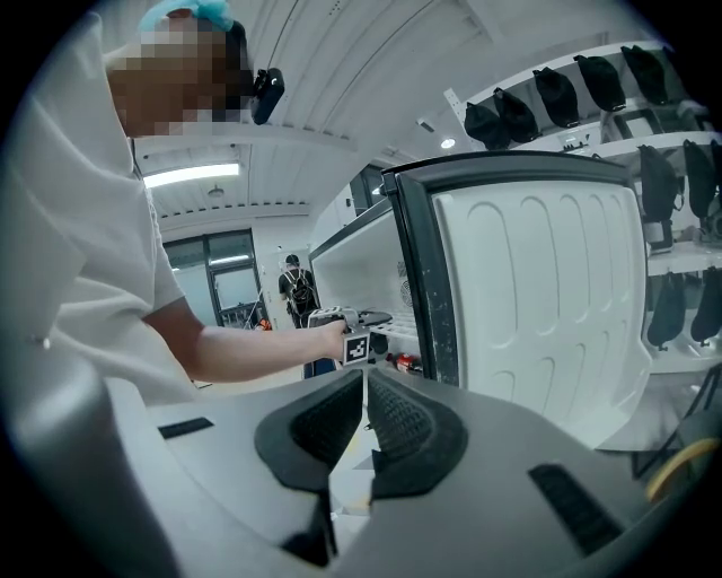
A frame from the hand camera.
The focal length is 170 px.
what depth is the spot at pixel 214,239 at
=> 251.7 centimetres.
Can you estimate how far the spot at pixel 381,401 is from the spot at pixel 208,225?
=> 366.8 centimetres.
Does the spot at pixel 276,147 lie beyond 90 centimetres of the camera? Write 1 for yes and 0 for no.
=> 1
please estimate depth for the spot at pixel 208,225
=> 227.2 centimetres.
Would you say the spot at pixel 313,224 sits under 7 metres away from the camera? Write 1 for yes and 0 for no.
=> 1
